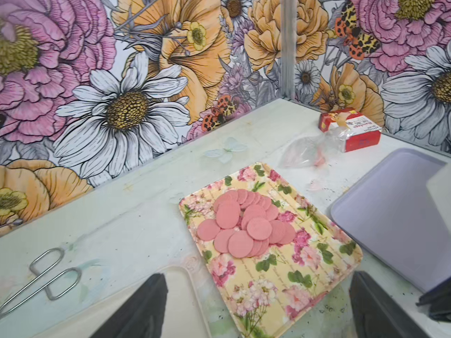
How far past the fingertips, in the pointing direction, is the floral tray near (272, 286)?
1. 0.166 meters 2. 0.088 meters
1.

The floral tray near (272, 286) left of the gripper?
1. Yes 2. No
2.

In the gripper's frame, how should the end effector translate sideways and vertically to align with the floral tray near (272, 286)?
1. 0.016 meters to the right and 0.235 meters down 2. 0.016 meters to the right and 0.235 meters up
1.

